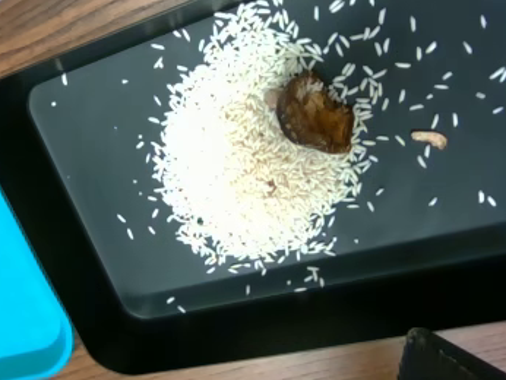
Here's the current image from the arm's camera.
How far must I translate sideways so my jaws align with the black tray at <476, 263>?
I need to move sideways to line up with the black tray at <476, 263>, and the move is 15.6 centimetres to the right.

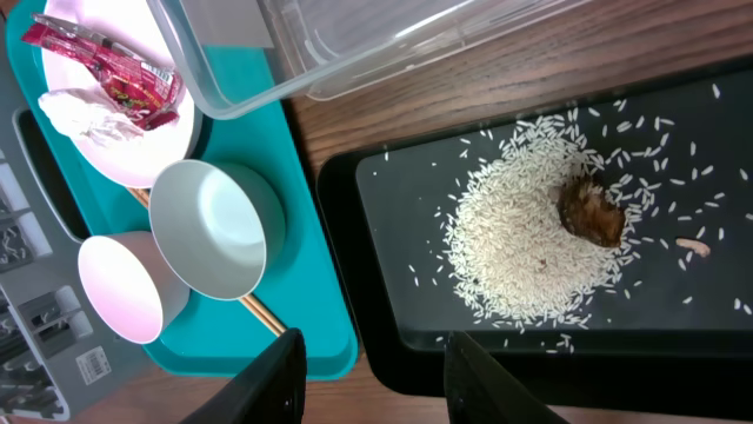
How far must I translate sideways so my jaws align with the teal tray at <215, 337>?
I need to move sideways to line up with the teal tray at <215, 337>, and the move is 17.5 centimetres to the left.

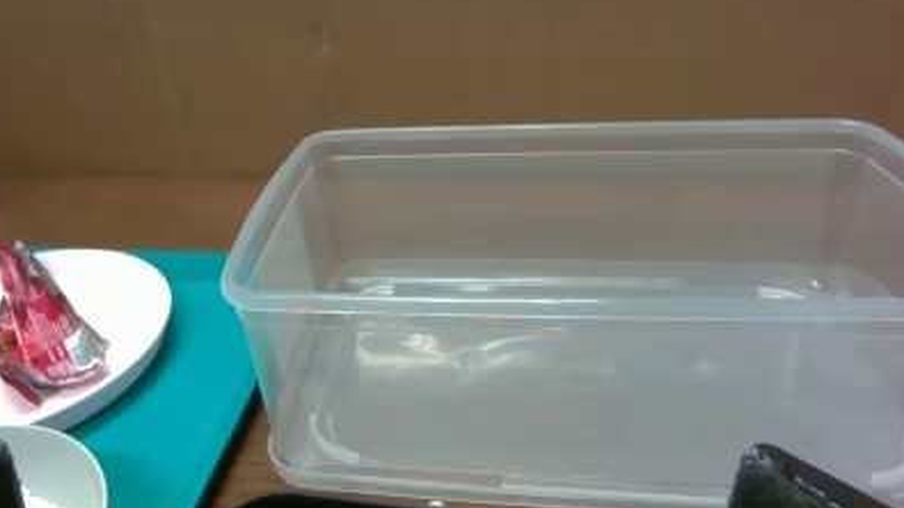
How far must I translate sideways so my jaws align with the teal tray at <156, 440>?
I need to move sideways to line up with the teal tray at <156, 440>, and the move is 10.7 centimetres to the left.

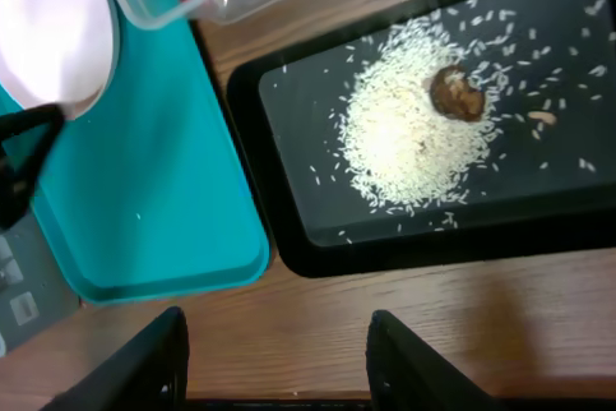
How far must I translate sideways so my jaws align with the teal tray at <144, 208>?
I need to move sideways to line up with the teal tray at <144, 208>, and the move is 14.6 centimetres to the left.

